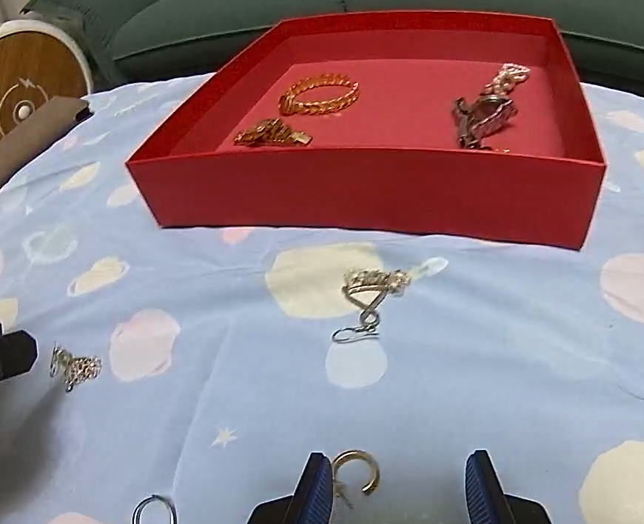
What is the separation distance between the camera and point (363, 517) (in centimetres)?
13.1

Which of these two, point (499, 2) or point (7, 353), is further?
point (499, 2)

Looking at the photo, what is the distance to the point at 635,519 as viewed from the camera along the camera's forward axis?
0.104 metres

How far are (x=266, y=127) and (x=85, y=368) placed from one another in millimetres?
188

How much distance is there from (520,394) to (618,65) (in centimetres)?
80.3

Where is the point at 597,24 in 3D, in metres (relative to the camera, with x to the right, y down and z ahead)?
(0.456, -0.454, 0.626)

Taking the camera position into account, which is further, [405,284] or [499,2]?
[499,2]

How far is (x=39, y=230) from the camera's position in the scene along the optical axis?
32.0cm

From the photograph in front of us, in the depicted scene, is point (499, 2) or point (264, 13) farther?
point (264, 13)

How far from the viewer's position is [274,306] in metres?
0.203

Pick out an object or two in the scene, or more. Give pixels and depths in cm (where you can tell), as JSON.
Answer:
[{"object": "gold hoop earring", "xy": [356, 470]}, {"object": "red tray", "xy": [366, 196], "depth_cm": 20.9}]

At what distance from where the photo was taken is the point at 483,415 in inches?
5.77

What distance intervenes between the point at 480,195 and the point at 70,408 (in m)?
0.214

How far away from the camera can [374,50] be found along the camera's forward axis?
1.258 ft

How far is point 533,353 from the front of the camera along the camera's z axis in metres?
0.159

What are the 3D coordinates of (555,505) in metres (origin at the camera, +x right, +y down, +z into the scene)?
(0.074, 0.077, 0.117)

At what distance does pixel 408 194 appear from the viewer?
0.201 m

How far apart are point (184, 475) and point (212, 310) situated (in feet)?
0.260
